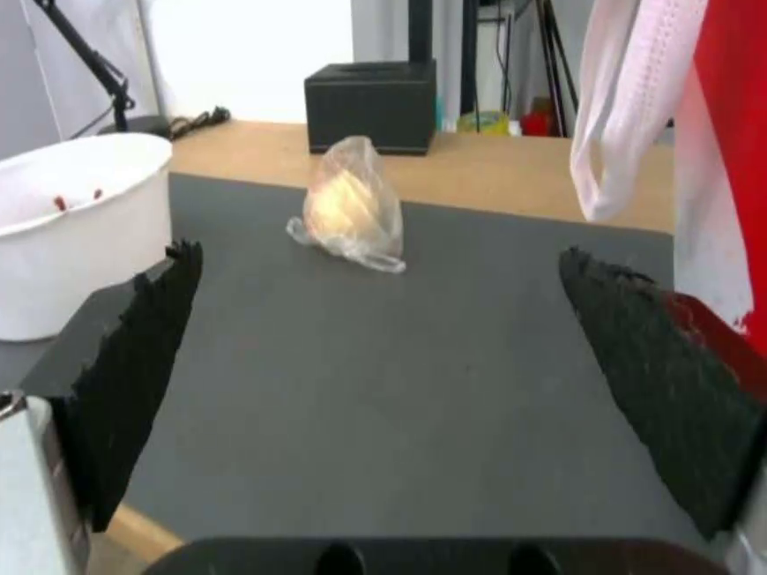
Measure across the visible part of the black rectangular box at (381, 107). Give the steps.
Real size ≈ 21.1 cm
Opposite edges: (307, 107), (435, 107)
Size in pixels = 435 − 307 = 128 px
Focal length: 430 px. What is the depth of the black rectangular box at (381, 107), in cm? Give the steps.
Depth = focal length × real size / size in pixels = 430 × 21.1 / 128 = 70.9 cm
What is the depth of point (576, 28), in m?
2.56
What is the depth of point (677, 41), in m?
0.14
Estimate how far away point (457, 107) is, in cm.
140.7
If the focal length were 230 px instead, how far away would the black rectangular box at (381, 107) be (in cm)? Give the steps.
Depth = focal length × real size / size in pixels = 230 × 21.1 / 128 = 37.9 cm
